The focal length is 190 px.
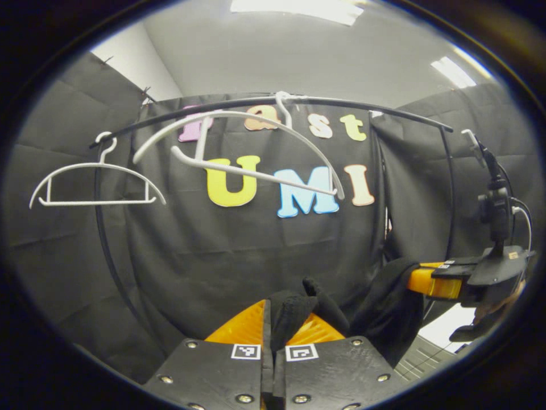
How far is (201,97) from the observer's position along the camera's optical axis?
1.080 meters

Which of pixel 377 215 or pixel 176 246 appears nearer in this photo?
pixel 176 246

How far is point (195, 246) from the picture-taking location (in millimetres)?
928

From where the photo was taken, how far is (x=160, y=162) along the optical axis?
3.093 ft

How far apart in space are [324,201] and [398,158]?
2.360 feet

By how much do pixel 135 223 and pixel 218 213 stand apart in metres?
0.529

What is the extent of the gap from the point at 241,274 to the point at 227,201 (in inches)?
18.76

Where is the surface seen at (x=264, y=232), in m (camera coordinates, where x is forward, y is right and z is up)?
(1.009, -0.046, -0.172)

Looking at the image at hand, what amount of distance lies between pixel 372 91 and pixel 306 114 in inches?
76.43

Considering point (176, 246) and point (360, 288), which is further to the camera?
point (360, 288)

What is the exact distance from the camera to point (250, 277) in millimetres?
960

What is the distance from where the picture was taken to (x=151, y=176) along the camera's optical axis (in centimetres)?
91.4

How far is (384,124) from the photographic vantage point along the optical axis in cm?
110.7

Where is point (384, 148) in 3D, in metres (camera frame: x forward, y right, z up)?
(1.158, 0.866, 0.502)

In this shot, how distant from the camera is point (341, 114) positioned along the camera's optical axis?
1.223 meters

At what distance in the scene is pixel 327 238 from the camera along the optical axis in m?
1.068

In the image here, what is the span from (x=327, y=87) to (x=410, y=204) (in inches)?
89.29

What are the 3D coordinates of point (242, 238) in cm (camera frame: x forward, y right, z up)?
(98.5, -16.9, -21.3)

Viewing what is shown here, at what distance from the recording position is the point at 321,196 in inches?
42.46

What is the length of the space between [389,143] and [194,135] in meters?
1.404

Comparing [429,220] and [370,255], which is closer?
[429,220]
